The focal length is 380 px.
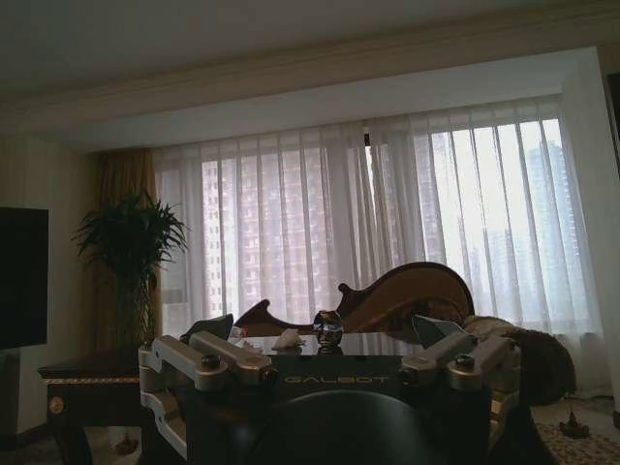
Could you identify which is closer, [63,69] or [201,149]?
[63,69]

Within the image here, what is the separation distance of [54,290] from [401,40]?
309.1cm

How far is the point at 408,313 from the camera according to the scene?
2149mm

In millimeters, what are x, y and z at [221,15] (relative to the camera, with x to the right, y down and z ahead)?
(-466, -1213, 2085)

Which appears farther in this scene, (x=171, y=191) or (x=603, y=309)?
(x=171, y=191)

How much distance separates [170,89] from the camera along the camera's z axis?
2589mm

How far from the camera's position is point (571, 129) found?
8.021 feet

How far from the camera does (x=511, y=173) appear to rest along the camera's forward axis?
2.979 meters

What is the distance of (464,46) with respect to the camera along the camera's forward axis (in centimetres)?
223.9

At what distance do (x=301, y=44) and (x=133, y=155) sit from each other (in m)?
1.919

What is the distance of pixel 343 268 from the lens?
3.119 metres

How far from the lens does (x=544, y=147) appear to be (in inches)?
116.52

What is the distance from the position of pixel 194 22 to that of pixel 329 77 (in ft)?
2.780

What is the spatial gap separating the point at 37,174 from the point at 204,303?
1632 millimetres

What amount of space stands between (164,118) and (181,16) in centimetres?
83.2

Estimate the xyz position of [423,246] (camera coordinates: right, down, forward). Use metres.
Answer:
(0.950, 0.094, 3.047)

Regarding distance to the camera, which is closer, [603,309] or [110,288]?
[603,309]

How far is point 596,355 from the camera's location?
272.7 cm

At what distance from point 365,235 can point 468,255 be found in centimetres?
81.3

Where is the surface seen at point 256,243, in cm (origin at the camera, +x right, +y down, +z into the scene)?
(-42.4, 7.6, 327.0)

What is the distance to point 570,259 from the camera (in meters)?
2.837
